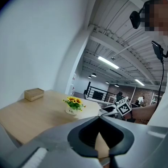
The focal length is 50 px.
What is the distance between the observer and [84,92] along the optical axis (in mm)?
4654

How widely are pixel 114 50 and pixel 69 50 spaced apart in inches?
61.65

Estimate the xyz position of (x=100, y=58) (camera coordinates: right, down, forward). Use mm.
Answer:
(723, -1158, 2266)

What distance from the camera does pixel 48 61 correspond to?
759 mm

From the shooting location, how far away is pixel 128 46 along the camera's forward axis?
1.414m

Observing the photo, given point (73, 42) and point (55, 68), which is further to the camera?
point (73, 42)

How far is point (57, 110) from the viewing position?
49.8cm

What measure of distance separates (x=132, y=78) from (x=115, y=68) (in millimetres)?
1783

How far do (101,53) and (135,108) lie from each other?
326.2 cm

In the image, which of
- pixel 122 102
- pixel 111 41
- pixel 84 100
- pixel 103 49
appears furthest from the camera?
pixel 103 49

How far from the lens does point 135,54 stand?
152.7cm

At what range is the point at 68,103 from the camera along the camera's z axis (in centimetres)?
53.6

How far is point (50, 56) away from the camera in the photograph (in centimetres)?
77.7

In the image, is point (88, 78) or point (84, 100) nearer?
point (84, 100)

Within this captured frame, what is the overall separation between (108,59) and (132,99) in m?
3.896

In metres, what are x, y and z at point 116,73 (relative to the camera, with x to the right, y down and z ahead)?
(2.645, -0.919, 3.956)

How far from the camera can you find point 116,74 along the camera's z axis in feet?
13.504

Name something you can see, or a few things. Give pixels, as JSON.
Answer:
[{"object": "bare ceiling", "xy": [125, 37]}]
